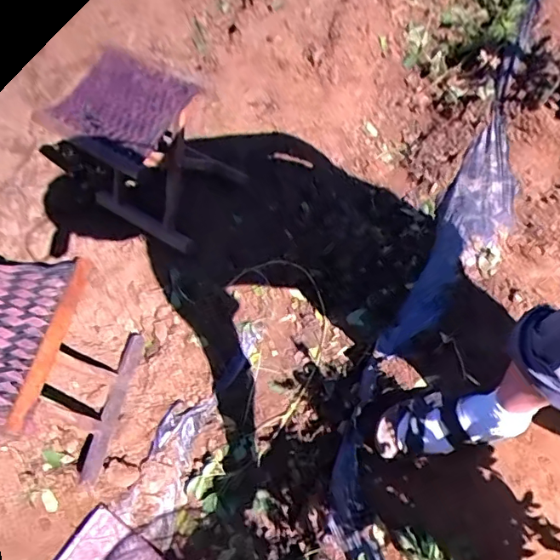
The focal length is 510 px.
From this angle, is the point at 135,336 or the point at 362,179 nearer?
the point at 135,336

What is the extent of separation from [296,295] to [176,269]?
0.29 metres

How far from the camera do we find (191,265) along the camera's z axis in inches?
48.22

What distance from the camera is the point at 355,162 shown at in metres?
1.41

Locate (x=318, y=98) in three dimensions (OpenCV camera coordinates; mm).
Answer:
(112, -526, 1485)

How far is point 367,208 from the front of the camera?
1.36 meters

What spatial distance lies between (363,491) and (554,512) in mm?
340

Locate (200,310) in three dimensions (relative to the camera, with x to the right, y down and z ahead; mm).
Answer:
(-180, 68, 1158)

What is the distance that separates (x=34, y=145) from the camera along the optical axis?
53.49 inches

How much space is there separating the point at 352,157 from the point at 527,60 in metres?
0.62

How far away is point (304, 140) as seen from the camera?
4.582 ft

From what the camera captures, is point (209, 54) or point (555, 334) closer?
point (555, 334)

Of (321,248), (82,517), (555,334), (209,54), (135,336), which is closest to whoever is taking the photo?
(555,334)

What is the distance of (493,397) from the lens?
0.92 m

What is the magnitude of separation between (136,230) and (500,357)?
0.87 meters

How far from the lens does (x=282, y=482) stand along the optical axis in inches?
41.54

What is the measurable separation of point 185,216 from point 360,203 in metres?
0.46

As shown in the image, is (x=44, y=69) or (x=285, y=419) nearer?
(x=285, y=419)

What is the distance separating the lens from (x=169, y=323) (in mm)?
1121

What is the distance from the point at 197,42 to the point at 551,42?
1.11m

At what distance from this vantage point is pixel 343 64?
5.013 feet

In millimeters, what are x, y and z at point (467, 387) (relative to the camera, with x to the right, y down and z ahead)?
(376, 216, 1028)

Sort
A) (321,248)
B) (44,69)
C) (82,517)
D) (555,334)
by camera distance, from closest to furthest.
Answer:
(555,334)
(82,517)
(321,248)
(44,69)
